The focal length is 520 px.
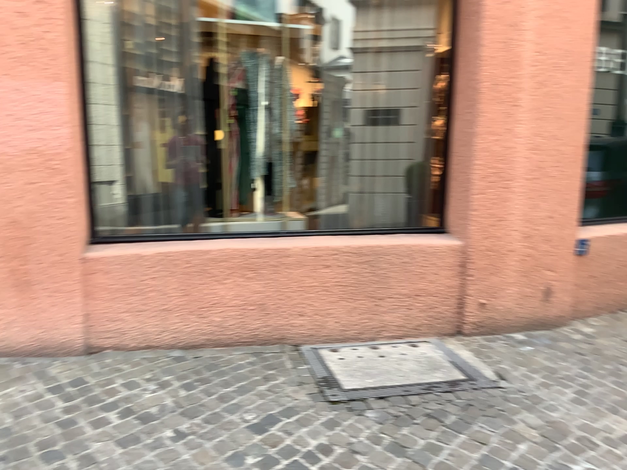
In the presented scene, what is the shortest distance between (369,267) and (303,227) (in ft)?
2.19

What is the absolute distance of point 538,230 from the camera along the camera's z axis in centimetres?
353

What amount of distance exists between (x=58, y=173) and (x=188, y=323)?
1.11 m

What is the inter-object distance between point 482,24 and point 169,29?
195cm

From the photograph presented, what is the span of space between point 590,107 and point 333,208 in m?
1.85

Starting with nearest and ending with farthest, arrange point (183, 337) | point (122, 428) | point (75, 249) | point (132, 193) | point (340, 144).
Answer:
1. point (122, 428)
2. point (75, 249)
3. point (183, 337)
4. point (132, 193)
5. point (340, 144)

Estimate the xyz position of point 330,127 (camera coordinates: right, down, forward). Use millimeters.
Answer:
(154, -744, 3584)

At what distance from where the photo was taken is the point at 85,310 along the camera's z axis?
2.97 m

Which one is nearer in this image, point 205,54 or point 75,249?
point 75,249

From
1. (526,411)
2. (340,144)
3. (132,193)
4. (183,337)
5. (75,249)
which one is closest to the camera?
(526,411)

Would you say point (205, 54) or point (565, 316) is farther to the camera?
point (565, 316)

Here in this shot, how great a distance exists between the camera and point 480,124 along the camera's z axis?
3.29m

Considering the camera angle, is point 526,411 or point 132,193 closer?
point 526,411

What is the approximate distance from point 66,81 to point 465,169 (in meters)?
2.42

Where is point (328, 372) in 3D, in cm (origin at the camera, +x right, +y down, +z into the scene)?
(11, 76, 288)

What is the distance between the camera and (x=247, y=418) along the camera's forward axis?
7.81 feet

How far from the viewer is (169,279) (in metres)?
3.06

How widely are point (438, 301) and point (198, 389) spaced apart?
5.55 feet

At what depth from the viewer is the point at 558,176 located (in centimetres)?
349

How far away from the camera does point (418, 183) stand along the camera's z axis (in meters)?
3.81

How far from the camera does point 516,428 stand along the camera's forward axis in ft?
7.93

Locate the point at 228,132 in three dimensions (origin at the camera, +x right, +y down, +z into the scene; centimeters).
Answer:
(-57, -72, 365)

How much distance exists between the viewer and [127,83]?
3244 mm
